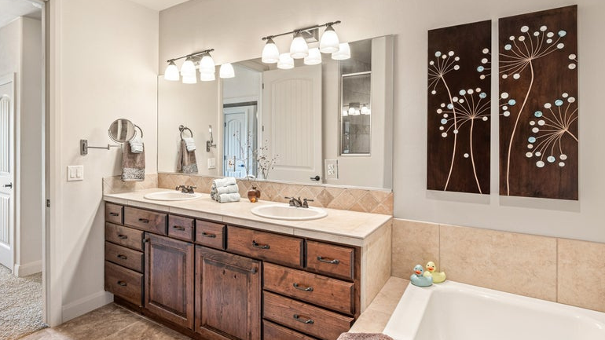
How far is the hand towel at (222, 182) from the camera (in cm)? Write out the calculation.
Opposite edges: (211, 184), (236, 180)
True size ≈ 19.6 cm
Size in the image = √((236 − 211)² + (184 − 180)²) = 25 px
Focal length ≈ 310 px
Depth = focal length × true size ÷ size in the image = 310 × 19.6 ÷ 25 = 243.0 cm
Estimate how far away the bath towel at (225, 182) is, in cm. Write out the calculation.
Opposite edges: (211, 184), (236, 180)
True size ≈ 19.6 cm
Size in the image = √((236 − 211)² + (184 − 180)²) = 25 px
Depth = focal length × true size ÷ size in the image = 310 × 19.6 ÷ 25 = 243.0 cm
